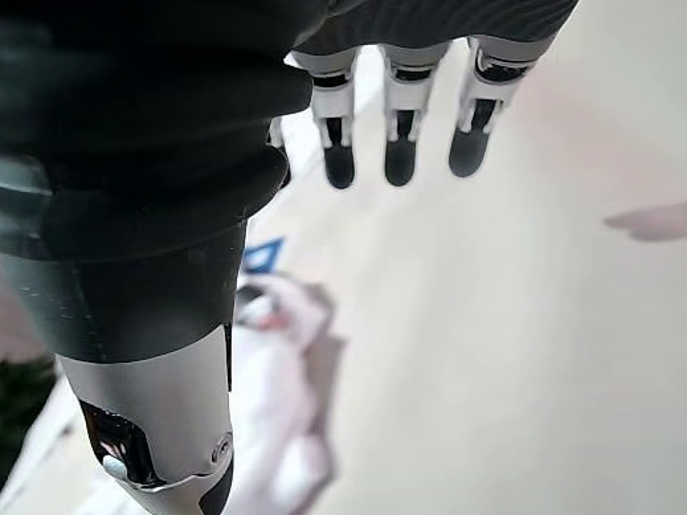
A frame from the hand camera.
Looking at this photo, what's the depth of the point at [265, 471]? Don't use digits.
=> Twenty-three centimetres
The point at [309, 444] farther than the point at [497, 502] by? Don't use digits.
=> Five centimetres
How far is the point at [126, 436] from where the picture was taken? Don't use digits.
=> Seven centimetres
